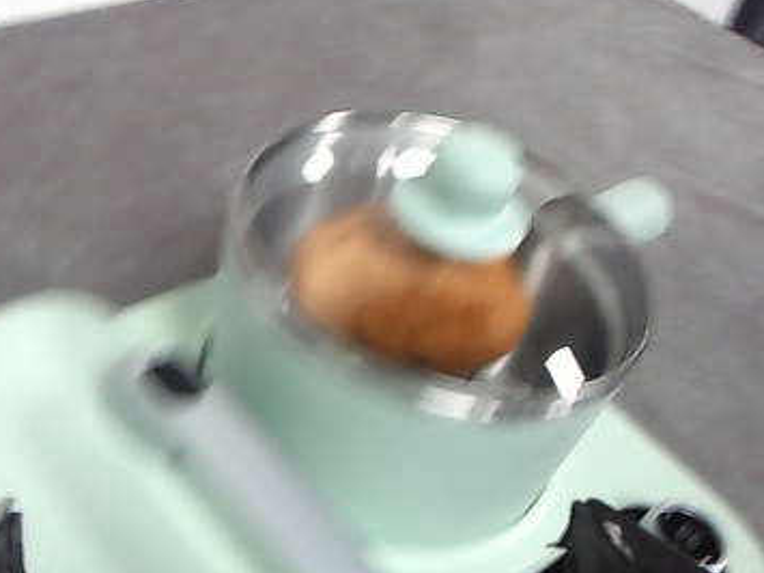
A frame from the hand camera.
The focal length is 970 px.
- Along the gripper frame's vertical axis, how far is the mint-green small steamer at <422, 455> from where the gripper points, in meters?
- Down 0.091 m
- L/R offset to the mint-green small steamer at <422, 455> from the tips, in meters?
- Right 0.040 m
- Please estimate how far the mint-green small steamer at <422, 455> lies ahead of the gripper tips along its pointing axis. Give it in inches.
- About 7.1 in
